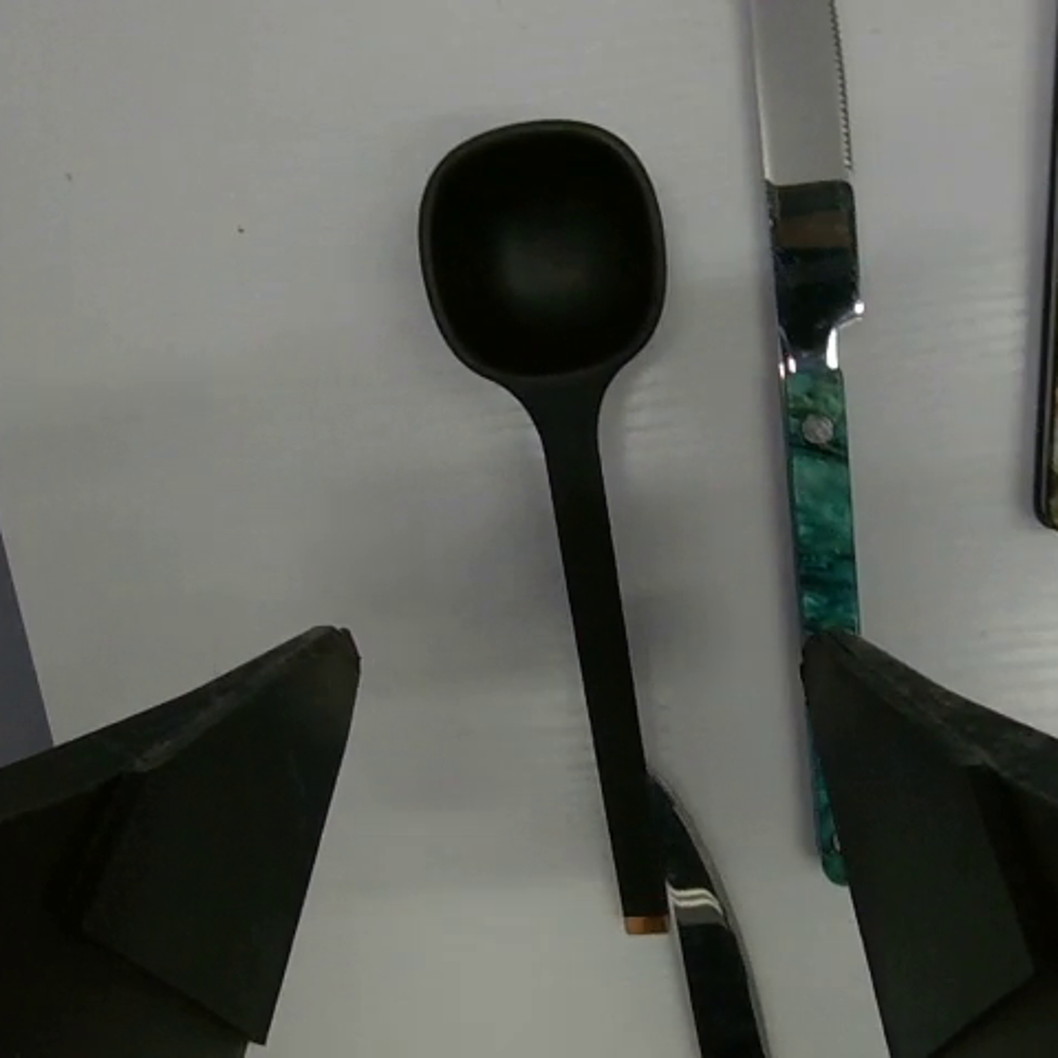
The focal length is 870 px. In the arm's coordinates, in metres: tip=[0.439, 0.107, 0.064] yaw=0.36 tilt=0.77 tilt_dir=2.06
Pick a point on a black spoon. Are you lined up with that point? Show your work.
Black spoon: pixel (541, 214)
Going straight down, the gripper lands at: (595, 604)
Error right in the picture ~ -0.010 m
Error up in the picture ~ 0.076 m
Picture right, in the arm's axes = (cos(yaw), sin(yaw)) = (cos(0.36), sin(0.36)) = (0.936, 0.352)
Picture up, in the arm's axes = (-sin(yaw), cos(yaw)) = (-0.352, 0.936)
Move = error right * picture right + error up * picture up = -0.010 * (0.936, 0.352) + 0.076 * (-0.352, 0.936) = (-0.036, 0.068) m
New position = tip + move = (0.439, 0.107) + (-0.036, 0.068) = (0.403, 0.175) m
Length of the move = sqrt((-0.036)**2 + 0.068**2) = 0.077 m
Lined up (within 0.02 m)? 0.077 >= 0.02, so no
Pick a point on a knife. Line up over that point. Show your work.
Knife: pixel (801, 71)
Going straight down, the gripper lands at: (595, 604)
Error right in the picture ~ 0.041 m
Error up in the picture ~ 0.105 m
Picture right, in the arm's axes = (cos(yaw), sin(yaw)) = (cos(0.36), sin(0.36)) = (0.936, 0.352)
Picture up, in the arm's axes = (-sin(yaw), cos(yaw)) = (-0.352, 0.936)
Move = error right * picture right + error up * picture up = 0.041 * (0.936, 0.352) + 0.105 * (-0.352, 0.936) = (0.001, 0.113) m
New position = tip + move = (0.439, 0.107) + (0.001, 0.113) = (0.440, 0.220) m
Length of the move = sqrt(0.001**2 + 0.113**2) = 0.113 m
Already lined up (within 0.02 m)? 0.113 >= 0.02, so no
